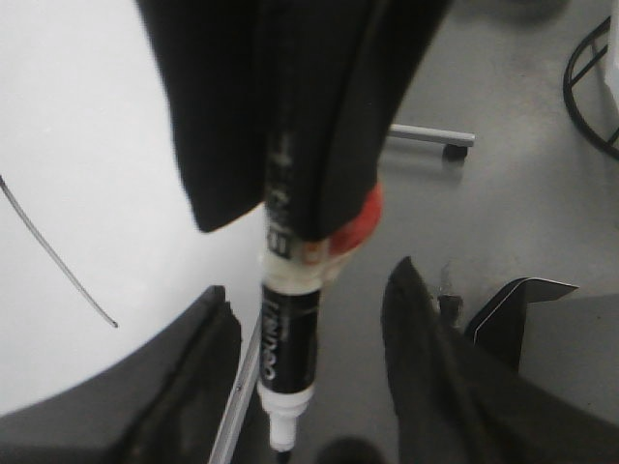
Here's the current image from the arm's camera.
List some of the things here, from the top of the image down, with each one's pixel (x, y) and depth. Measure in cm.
- metal stand: [456, 144]; 117.5 cm
- metal stand: [223, 449]; 39.1 cm

